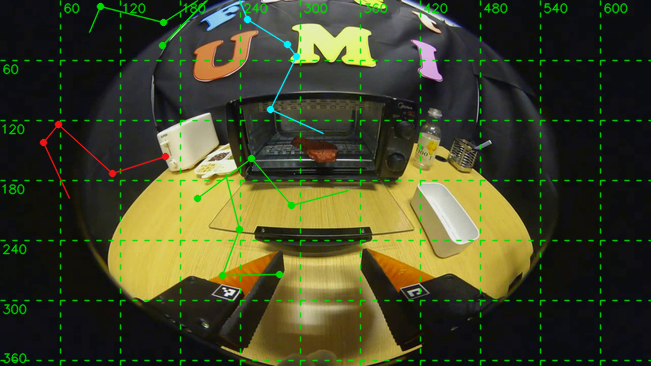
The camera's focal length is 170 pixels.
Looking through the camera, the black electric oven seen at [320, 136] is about forty-three centimetres away.
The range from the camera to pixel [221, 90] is forty-two centimetres.
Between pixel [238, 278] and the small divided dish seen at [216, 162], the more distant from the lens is the small divided dish seen at [216, 162].
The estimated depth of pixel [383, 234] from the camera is twenty-two centimetres.
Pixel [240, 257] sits eighteen centimetres from the camera.
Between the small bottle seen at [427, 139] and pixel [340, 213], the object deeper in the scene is the small bottle seen at [427, 139].
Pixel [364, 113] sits thirty-three centimetres from the camera.
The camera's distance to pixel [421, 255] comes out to eighteen centimetres.
